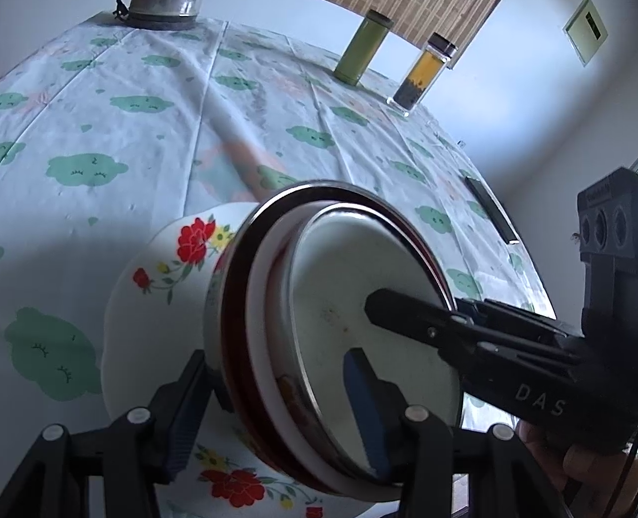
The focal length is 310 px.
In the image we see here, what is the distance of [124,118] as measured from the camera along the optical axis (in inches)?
9.19

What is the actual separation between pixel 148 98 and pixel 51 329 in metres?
0.270

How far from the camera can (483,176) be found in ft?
9.115

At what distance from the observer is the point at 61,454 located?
0.140 ft

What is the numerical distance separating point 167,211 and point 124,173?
0.180ft

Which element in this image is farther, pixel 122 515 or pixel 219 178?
pixel 219 178

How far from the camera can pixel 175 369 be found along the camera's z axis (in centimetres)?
11.3

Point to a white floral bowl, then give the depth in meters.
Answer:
(167, 287), 0.133 meters

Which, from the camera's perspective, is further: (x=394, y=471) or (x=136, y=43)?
(x=136, y=43)

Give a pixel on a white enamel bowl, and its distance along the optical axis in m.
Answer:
(362, 276), 0.145 m

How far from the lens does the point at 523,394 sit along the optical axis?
3.06 inches

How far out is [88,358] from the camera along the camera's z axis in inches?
4.77

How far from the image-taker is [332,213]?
119mm

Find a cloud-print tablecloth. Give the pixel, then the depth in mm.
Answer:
(87, 137), 200 mm

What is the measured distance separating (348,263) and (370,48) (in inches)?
23.66

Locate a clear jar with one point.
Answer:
(422,72)

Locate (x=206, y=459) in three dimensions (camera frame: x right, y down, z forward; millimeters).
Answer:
(-45, 84, 101)

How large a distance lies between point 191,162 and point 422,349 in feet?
0.744

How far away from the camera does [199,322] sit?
141 millimetres

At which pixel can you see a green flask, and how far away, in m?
[362,47], 0.527 m

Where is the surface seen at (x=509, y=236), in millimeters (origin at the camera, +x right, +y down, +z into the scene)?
(375, -49, 515)

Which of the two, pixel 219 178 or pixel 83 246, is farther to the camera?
pixel 219 178
